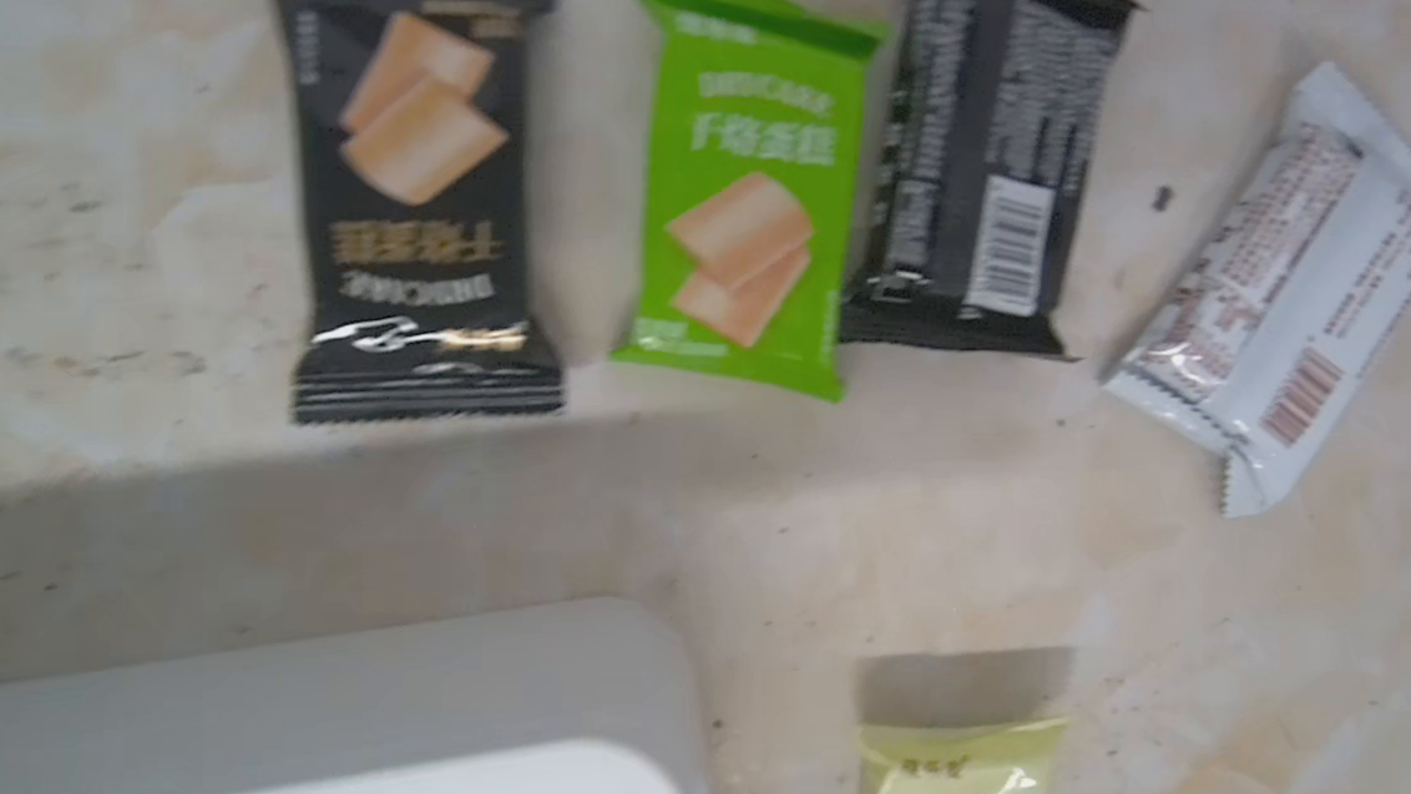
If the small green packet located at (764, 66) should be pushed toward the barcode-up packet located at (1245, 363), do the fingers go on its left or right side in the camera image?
left

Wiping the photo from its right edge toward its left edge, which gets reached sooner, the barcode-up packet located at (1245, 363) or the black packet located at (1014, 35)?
the barcode-up packet

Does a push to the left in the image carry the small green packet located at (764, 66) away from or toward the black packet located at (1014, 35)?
away from

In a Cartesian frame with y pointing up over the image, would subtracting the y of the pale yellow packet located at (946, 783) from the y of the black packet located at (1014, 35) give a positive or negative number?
positive

